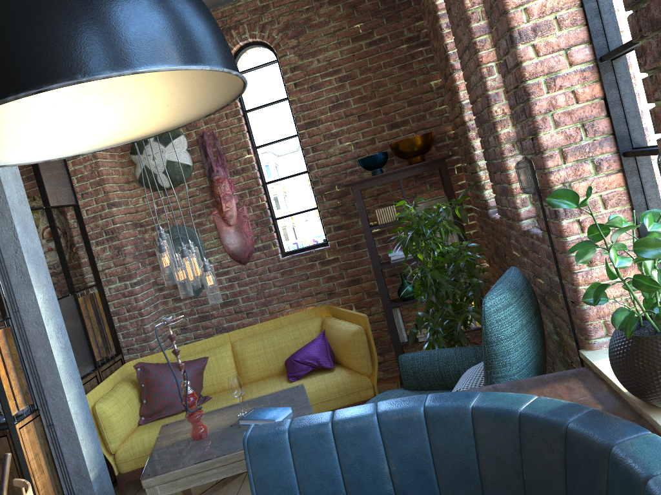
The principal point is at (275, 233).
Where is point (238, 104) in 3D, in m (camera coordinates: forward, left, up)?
(4.64, 0.31, 1.05)

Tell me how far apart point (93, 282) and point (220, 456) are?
227 cm

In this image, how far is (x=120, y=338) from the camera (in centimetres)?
464

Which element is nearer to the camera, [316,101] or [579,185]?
[579,185]

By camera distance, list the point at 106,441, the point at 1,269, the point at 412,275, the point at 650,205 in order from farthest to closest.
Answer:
the point at 106,441 → the point at 1,269 → the point at 412,275 → the point at 650,205

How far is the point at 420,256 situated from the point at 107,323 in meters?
2.61

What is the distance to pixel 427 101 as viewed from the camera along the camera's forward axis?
434 centimetres

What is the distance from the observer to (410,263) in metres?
4.48

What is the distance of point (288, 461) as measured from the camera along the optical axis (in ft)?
6.94

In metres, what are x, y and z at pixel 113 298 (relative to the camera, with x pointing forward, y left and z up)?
(4.62, 1.32, -0.54)

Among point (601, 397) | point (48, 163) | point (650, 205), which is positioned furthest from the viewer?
point (48, 163)

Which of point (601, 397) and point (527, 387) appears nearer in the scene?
point (601, 397)

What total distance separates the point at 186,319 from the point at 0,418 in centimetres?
158

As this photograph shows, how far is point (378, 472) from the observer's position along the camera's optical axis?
2.03 metres

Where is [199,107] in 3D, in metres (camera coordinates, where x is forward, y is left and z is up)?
(1.15, 0.16, 0.25)

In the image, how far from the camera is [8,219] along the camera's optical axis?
3427 mm

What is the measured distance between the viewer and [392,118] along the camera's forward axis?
440 cm

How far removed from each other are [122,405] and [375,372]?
176 cm

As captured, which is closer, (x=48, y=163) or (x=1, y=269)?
(x=1, y=269)

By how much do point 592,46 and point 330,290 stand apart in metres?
2.95

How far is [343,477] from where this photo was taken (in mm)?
2064

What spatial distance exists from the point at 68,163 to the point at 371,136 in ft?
7.95

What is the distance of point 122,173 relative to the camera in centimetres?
484
